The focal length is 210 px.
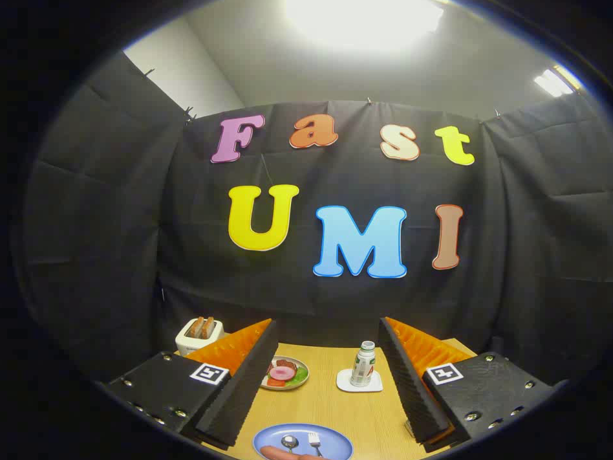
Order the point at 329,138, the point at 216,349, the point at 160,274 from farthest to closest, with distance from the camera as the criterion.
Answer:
the point at 160,274
the point at 329,138
the point at 216,349

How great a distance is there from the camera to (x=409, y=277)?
70.6 centimetres

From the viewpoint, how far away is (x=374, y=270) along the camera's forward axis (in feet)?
2.376

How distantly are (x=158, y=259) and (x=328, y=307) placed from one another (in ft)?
3.004

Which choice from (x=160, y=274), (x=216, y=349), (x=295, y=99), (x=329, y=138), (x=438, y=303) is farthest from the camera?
(x=295, y=99)

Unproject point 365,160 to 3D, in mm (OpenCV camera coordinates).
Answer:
(224, -318, 778)

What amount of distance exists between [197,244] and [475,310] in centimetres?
128.0

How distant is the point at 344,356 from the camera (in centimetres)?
65.6

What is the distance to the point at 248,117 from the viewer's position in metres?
0.935

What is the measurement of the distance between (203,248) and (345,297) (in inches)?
25.71

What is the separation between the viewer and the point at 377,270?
2.371 feet

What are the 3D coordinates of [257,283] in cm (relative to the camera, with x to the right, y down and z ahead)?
(-20.2, 23.9, 80.9)

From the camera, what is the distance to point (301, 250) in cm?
78.8

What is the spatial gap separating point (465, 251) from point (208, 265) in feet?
3.576

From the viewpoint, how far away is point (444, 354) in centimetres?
7.2

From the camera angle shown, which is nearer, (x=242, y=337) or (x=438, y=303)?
(x=242, y=337)

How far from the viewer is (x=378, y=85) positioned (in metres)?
1.538

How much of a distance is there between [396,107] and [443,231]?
2.305 feet

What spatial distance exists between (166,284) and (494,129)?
1.980 meters

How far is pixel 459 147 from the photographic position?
71.8 cm

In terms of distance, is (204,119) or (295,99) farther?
(295,99)

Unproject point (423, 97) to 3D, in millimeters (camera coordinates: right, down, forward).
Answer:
(1097, -1556, 1469)

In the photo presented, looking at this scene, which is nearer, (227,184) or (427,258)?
(427,258)
